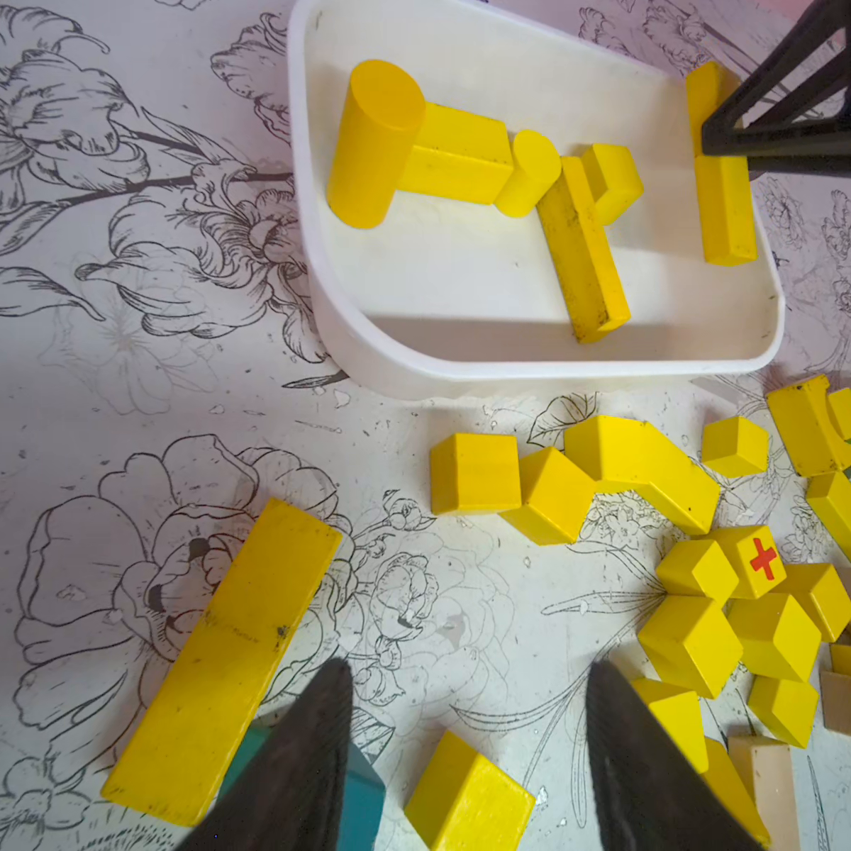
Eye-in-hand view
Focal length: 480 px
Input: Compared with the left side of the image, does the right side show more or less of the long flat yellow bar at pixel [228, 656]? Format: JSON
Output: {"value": "less"}
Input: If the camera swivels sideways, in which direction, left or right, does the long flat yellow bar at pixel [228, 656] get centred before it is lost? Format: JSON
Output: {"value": "left"}
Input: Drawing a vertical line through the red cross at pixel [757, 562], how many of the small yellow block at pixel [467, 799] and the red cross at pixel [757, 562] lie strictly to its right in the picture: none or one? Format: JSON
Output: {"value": "none"}
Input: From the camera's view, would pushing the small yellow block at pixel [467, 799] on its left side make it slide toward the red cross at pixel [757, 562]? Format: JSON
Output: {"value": "yes"}
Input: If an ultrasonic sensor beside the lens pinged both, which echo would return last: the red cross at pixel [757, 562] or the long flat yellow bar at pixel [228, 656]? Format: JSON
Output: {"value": "the red cross"}
